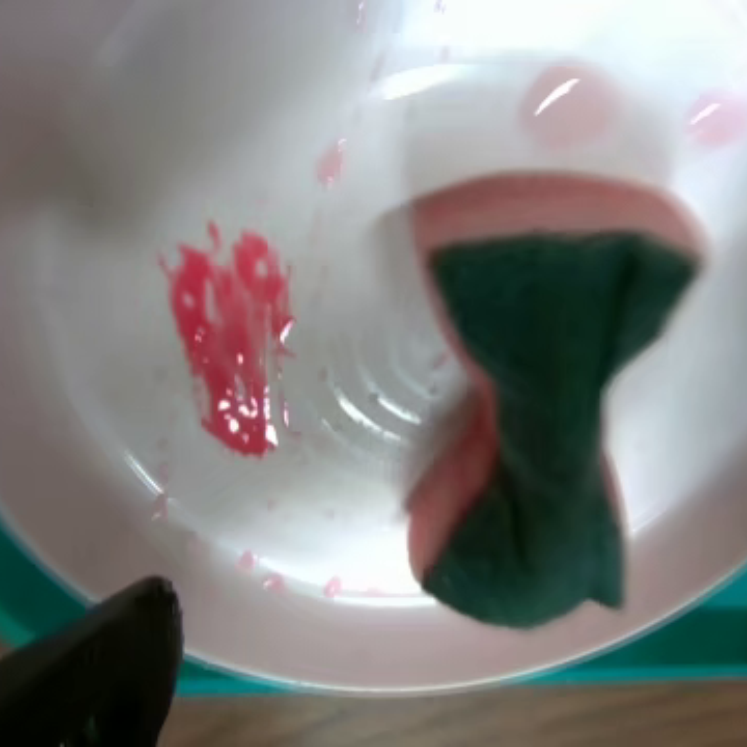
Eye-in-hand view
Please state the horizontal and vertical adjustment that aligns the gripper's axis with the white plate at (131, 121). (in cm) Left: 5.4cm / up: 6.1cm
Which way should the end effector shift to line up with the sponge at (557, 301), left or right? Right
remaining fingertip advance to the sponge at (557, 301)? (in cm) About 3.4cm
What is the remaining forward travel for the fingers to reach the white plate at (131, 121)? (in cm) About 4.5cm
